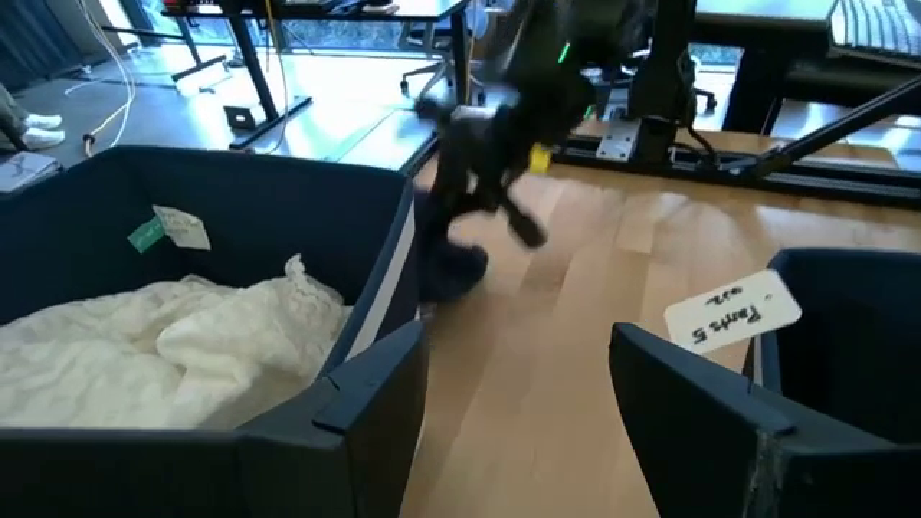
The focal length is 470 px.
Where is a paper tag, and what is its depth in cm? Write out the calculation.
Pixel: (746, 308)
Edges: (721, 286), (741, 340)
Size in the image = sqrt((741 - 721)**2 + (340 - 286)**2) = 58 px
Physical size ~ 2.5 cm
Depth = focal length * physical size / size in the image = 470 * 2.5 / 58 = 20.3 cm
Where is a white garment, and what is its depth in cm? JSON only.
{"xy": [225, 350], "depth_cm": 25.7}
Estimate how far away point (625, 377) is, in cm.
9.3
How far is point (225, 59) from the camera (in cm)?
361.0
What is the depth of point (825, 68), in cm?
85.4
